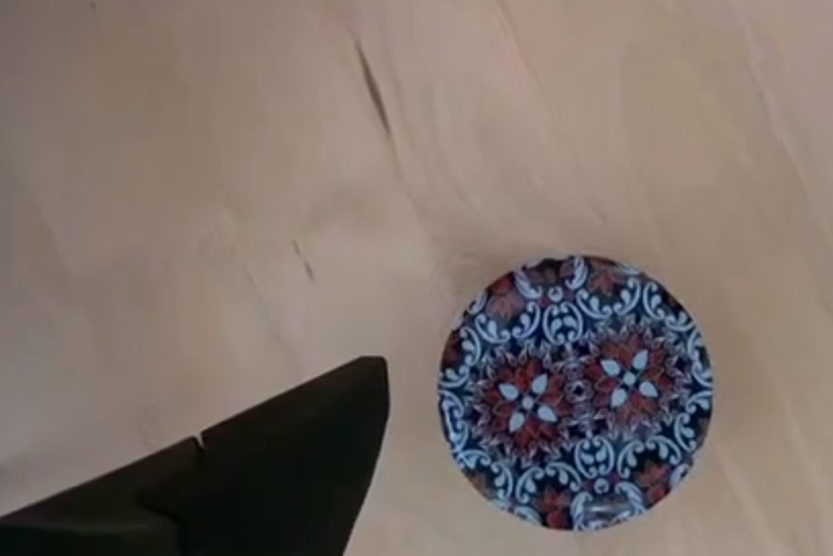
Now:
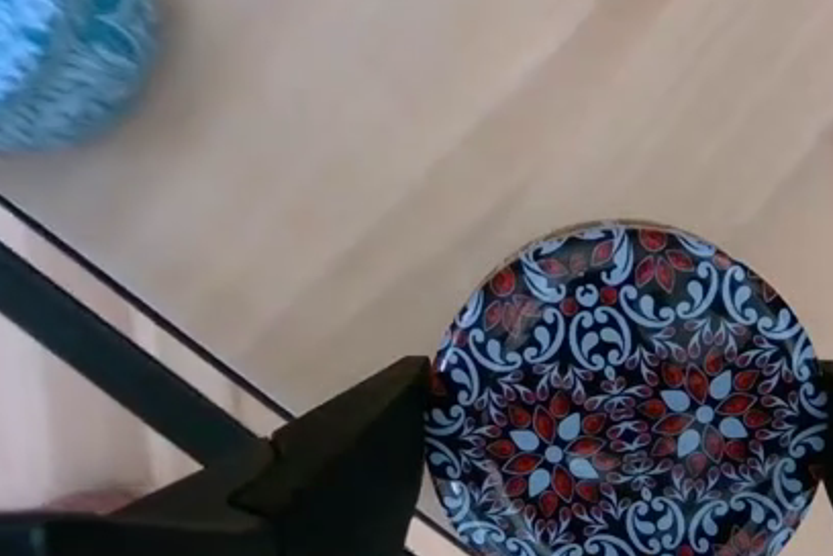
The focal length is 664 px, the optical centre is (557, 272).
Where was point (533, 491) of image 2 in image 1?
moved
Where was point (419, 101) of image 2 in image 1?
out of view
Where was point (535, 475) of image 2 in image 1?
moved
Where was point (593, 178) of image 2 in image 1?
out of view
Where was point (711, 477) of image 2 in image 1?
moved
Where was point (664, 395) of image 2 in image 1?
moved
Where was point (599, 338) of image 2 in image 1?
moved
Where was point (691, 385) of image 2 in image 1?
moved
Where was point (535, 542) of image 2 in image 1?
moved
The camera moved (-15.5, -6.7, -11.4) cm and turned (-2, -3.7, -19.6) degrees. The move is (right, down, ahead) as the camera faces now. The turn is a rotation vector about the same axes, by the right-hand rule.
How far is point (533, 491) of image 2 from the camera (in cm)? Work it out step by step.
In image 1: it moved, so can't triangulate
Estimated depth ≈ 10.0 cm
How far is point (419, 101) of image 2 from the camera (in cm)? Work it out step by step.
In image 1: out of view, so can't triangulate
Estimated depth ≈ 15.7 cm
